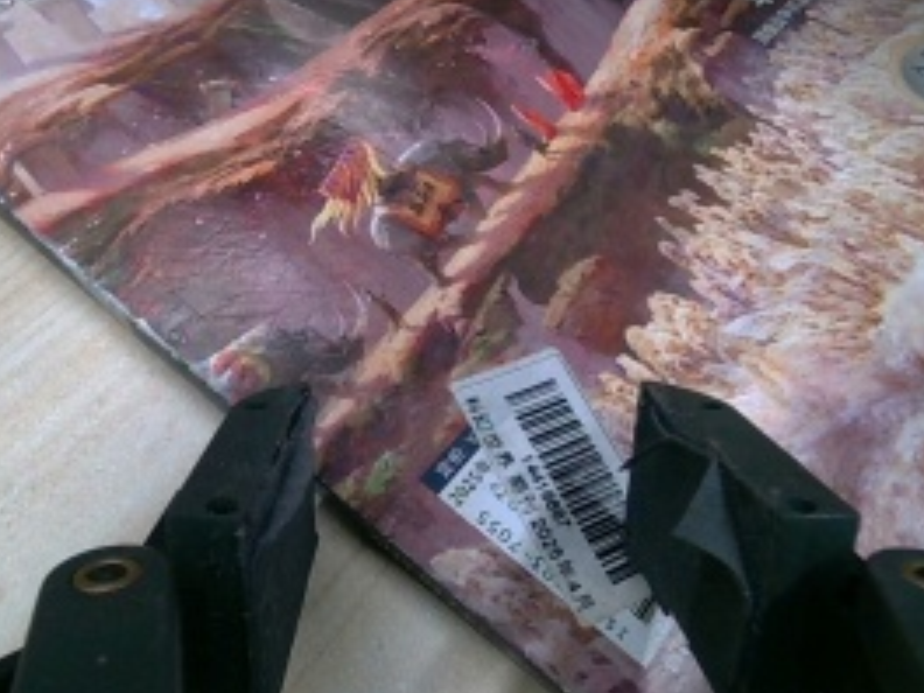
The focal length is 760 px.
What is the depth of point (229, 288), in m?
0.122
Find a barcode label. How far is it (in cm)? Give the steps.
Pixel: (558, 491)
Edges: (503, 369), (632, 601)
Size in pixels = √((632 − 503)² + (601 − 369)²) = 265 px
Real size ≈ 4.0 cm
Distance from the camera = focal length × real size ÷ size in pixels = 760 × 4.0 ÷ 265 = 11.5 cm
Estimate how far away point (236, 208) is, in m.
0.129
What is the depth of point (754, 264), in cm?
13.6
